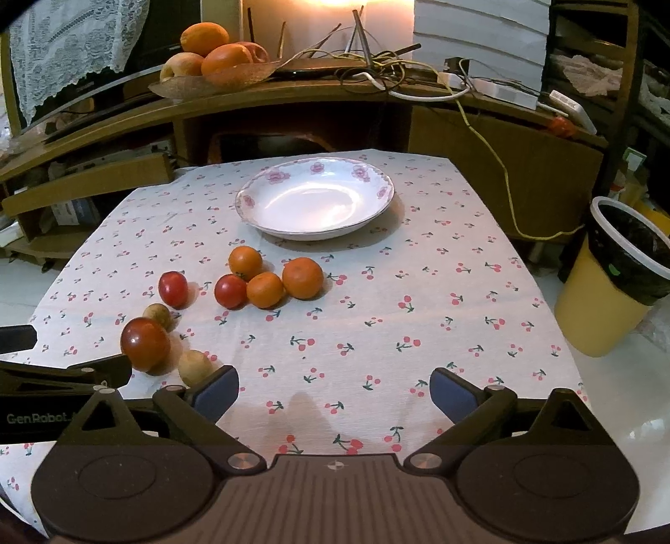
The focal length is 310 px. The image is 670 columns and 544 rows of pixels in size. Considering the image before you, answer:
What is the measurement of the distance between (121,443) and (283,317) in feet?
0.670

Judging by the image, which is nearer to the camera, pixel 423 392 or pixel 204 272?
pixel 423 392

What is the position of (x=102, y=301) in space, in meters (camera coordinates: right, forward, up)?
(-0.254, 0.265, -0.008)

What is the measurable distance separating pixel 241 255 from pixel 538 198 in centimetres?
56.4

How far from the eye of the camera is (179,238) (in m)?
0.341

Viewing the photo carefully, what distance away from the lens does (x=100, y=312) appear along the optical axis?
0.255 metres

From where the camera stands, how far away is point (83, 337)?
0.230 metres

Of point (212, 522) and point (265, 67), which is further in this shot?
point (265, 67)

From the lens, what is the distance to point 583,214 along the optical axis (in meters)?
0.518

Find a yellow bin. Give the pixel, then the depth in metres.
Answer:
(602, 301), 0.434 metres

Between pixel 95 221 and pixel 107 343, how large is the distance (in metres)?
0.640

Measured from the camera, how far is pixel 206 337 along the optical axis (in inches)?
9.44

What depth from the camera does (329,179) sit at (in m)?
0.398

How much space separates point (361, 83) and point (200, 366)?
467 millimetres

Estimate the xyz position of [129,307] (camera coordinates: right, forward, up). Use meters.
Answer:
(-0.210, 0.262, -0.013)

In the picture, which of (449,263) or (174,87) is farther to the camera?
(174,87)

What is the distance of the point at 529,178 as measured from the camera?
48.3cm

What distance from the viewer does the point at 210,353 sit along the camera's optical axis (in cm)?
23.0
